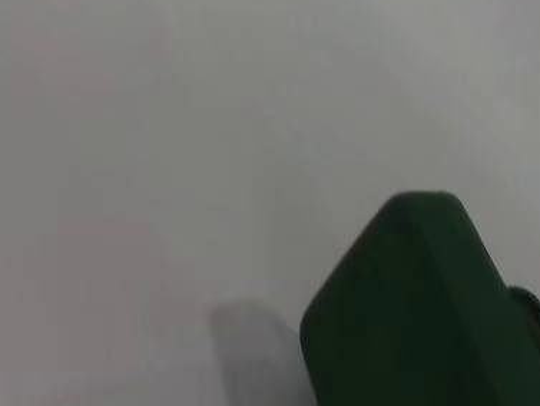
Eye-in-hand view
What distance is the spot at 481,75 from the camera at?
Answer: 375 mm
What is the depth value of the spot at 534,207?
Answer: 331 mm
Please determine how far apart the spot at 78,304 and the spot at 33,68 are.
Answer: 97 mm
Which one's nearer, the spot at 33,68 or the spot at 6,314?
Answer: The spot at 6,314
